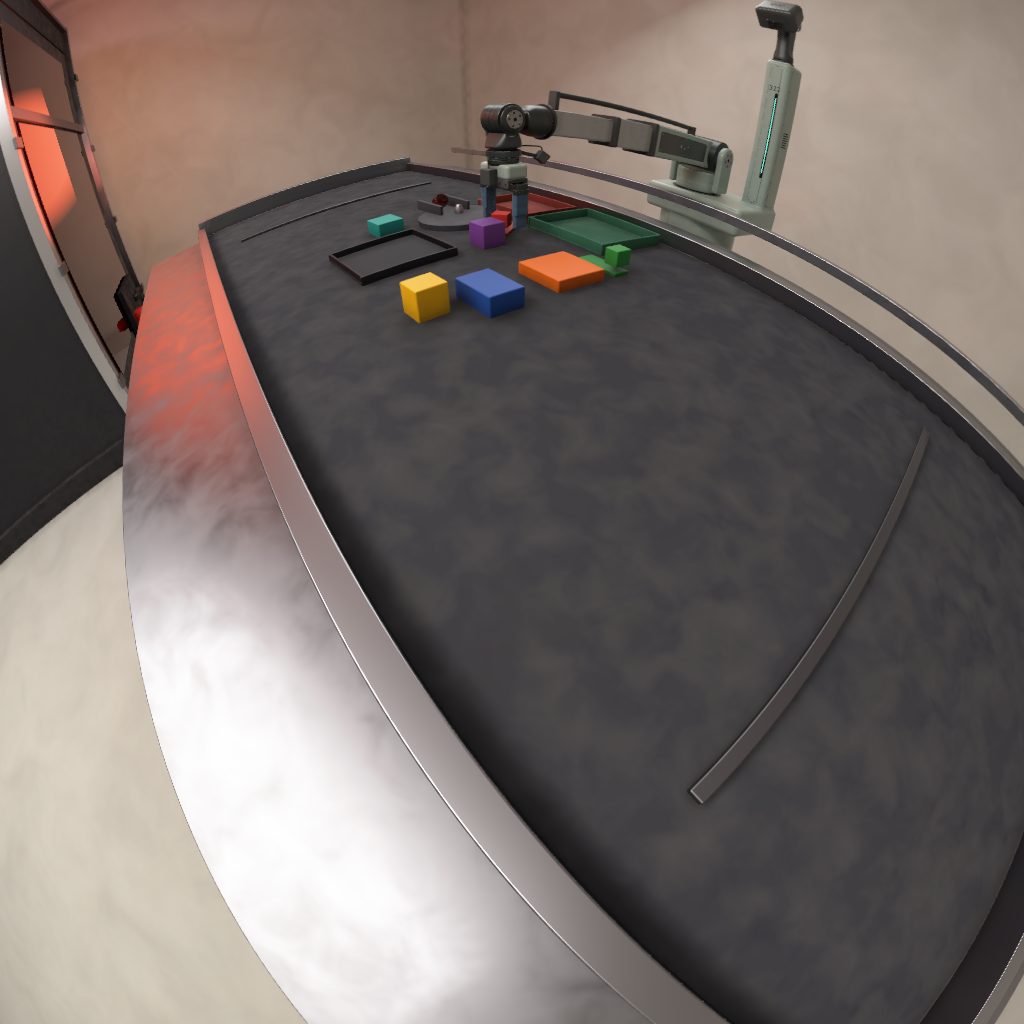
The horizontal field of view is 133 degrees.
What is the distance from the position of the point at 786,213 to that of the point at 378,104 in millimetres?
3528

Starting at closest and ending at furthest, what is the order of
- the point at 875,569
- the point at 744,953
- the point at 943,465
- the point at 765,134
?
the point at 744,953 < the point at 875,569 < the point at 943,465 < the point at 765,134

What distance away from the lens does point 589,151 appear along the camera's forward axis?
2.552 m

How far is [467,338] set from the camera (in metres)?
0.531

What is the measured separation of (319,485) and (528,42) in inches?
164.41

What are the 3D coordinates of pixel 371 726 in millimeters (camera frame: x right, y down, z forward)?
(-101, 155, 283)

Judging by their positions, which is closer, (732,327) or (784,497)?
(784,497)

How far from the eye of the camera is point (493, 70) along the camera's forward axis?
8.427 ft

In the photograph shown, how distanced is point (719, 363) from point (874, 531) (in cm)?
28.6

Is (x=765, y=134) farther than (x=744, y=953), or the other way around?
(x=765, y=134)

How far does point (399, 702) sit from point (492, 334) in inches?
17.80

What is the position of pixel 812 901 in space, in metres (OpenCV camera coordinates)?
(0.209, 0.271, 0.169)

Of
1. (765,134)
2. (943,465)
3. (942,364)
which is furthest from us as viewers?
(942,364)

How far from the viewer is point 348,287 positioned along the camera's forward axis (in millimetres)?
649

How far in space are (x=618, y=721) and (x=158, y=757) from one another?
1388 millimetres

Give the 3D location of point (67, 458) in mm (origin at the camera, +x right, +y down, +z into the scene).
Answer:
(-2097, -252, 1322)

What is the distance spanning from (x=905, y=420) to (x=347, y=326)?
33.02 inches

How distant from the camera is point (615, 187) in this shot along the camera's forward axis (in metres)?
2.610

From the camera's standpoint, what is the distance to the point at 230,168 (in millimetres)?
2357

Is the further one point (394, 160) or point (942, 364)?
point (942, 364)

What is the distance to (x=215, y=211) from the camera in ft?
8.356

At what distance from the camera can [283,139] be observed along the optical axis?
245.2 cm

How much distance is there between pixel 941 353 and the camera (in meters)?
1.425
